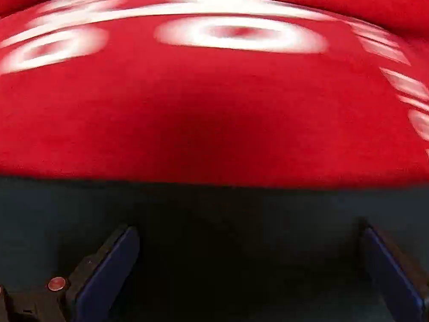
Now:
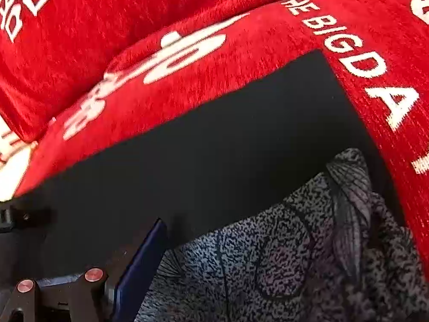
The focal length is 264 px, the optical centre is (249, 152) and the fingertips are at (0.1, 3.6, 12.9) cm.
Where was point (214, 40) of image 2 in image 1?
[286, 34]
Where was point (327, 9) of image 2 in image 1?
[417, 74]
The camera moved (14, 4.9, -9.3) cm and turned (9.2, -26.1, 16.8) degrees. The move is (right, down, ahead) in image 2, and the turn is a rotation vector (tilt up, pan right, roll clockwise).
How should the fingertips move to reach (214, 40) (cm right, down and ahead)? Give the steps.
Same point in image 1: (286, 34)
Lens distortion: significant, but it mostly cancels in the depth
Corrected for the turn = (286, 34) rotated by (-9.2, 26.1, -16.8) degrees = (382, 44)
Shift in x = 382 - 214 = 168 px
Pixels from centre = 382 - 249 = 133 px
Depth = (focal length * move right - pixels from centre * move ahead) / shift = (264 * 14 - 133 * (-9.3)) / 168 = (3696 - (-1236.9)) / 168 = 4932.9 / 168 = 29.4 cm
Right of the camera: about -4.3 cm
Down from the camera: about -13.5 cm
From the fingertips = (right, down, depth) - fingertips = (-4.3, -13.5, 29.4) - (0.1, 3.6, 12.9) = (-4.4, -17.1, 16.5) cm
Between the fingers? no
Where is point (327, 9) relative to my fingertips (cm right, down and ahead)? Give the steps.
Same point in image 1: (417, 74)
Lens distortion: significant, but it mostly cancels in the depth
Corrected for the turn = (417, 74) rotated by (-9.2, 26.1, -16.8) degrees = (604, 2)
Shift in x = 604 - 327 = 277 px
Pixels from centre = 604 - 249 = 355 px
Depth = (focal length * move right - pixels from centre * move ahead) / shift = (264 * 14 - 355 * (-9.3)) / 277 = (3696 - (-3301.5)) / 277 = 6997.5 / 277 = 25.3 cm
Right of the camera: about 8.7 cm
Down from the camera: about -16.0 cm
From the fingertips = (right, down, depth) - fingertips = (8.7, -16.0, 25.3) - (0.1, 3.6, 12.9) = (8.6, -19.6, 12.4) cm
Between the fingers? no
